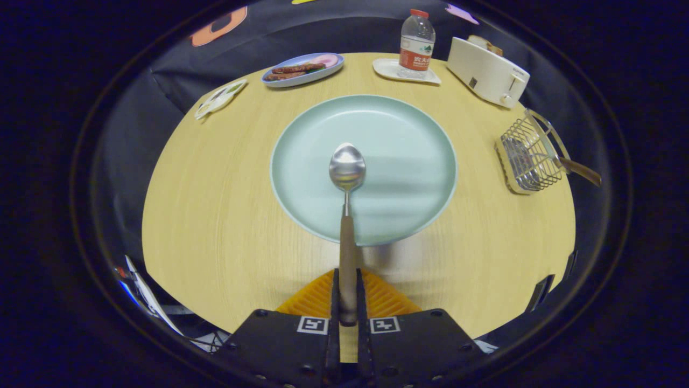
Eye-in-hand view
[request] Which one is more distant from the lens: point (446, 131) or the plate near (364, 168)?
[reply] Point (446, 131)
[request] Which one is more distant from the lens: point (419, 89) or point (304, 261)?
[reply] Point (419, 89)
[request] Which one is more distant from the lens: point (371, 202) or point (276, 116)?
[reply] Point (276, 116)
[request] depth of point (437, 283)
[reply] ~137 millimetres
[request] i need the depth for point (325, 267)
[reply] ~160 millimetres
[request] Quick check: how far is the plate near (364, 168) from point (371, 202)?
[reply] ~42 millimetres
